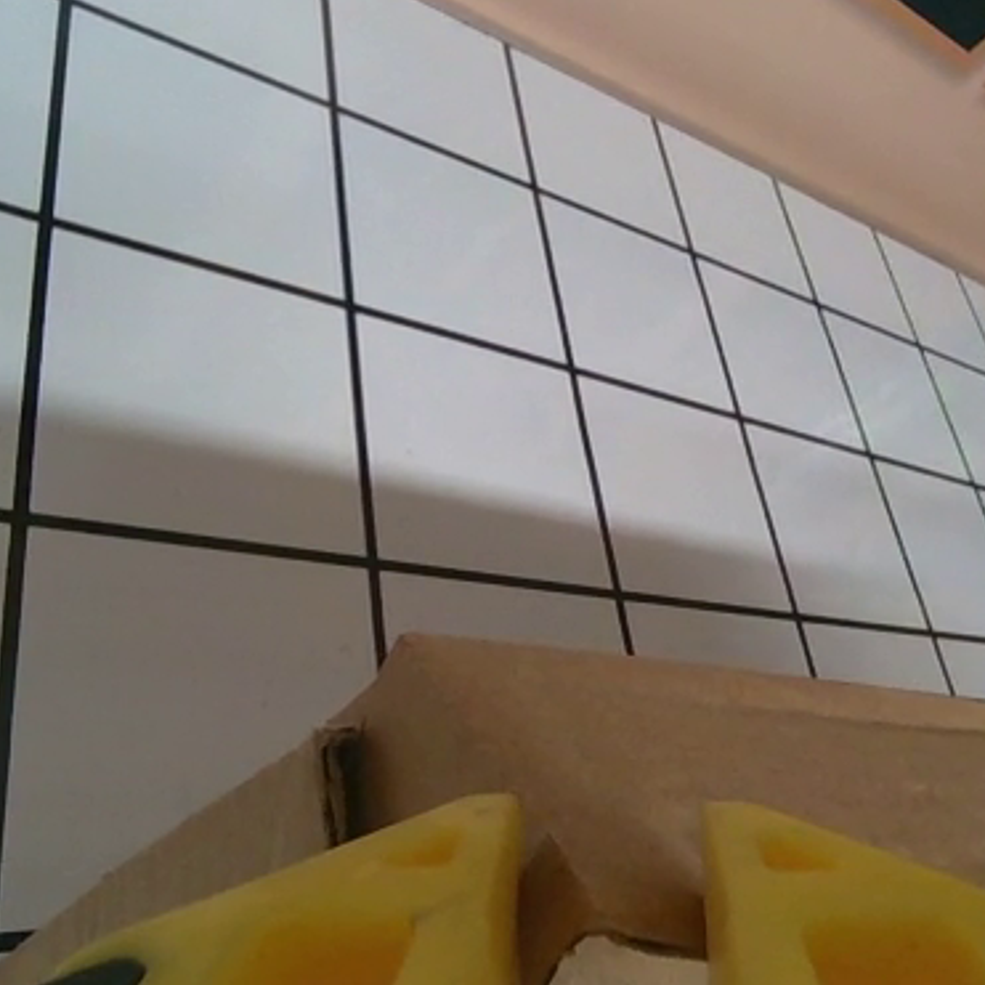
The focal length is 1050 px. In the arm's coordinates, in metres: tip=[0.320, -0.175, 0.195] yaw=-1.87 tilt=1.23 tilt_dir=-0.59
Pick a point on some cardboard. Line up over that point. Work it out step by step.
Cardboard: pixel (532, 715)
Where the gripper would land: (605, 853)
Gap right in the image: about -0.004 m
Gap up in the image: about 0.016 m
Image right, in the arm's axes = (cos(yaw), sin(yaw)) = (cos(-1.87), sin(-1.87)) = (-0.295, -0.956)
Image up, in the arm's axes = (-sin(yaw), cos(yaw)) = (0.956, -0.295)
Move = gap right * image right + gap up * image up = -0.004 * (-0.295, -0.956) + 0.016 * (0.956, -0.295) = (0.016, -0.001) m
New position = tip + move = (0.320, -0.175) + (0.016, -0.001) = (0.336, -0.176) m
Distance to move = sqrt(0.016^2 + (-0.001)^2) = 0.016 m
Lined up to begin with (within 0.02 m)? 0.016 < 0.02, so yes
